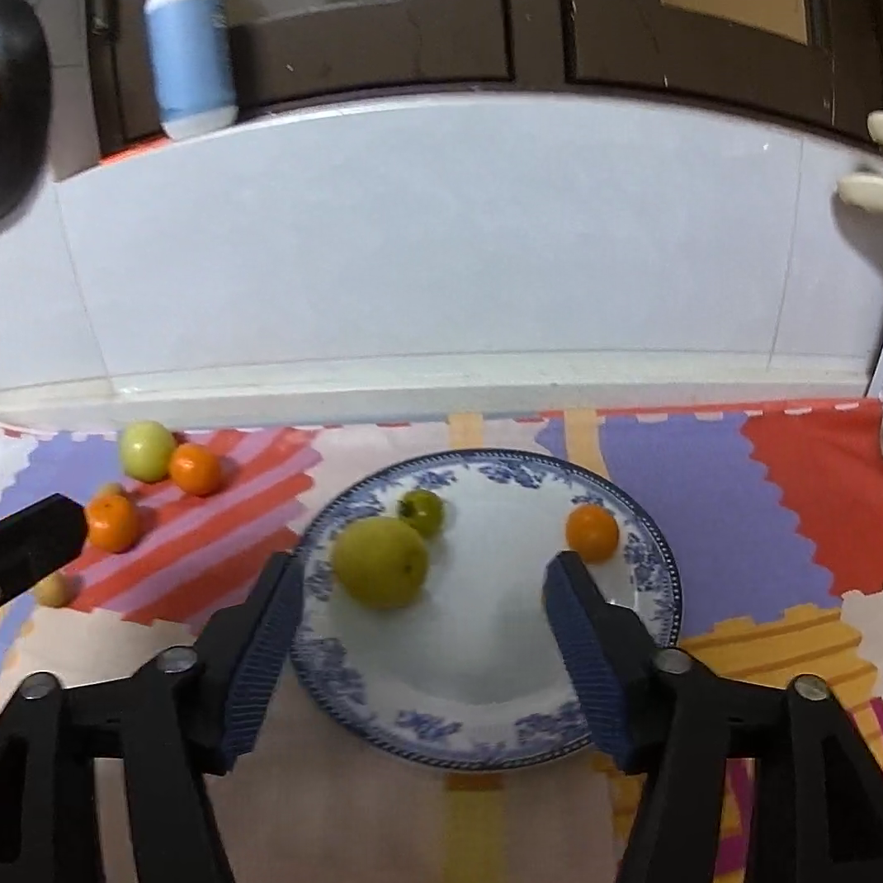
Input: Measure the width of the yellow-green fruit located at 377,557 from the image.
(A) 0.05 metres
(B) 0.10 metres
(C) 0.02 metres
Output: A
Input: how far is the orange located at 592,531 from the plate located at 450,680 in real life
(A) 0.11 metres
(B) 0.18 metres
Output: A
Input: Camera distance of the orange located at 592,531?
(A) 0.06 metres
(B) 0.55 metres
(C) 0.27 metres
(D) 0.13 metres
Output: C
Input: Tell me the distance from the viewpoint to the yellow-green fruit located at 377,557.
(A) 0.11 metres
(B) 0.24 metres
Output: B
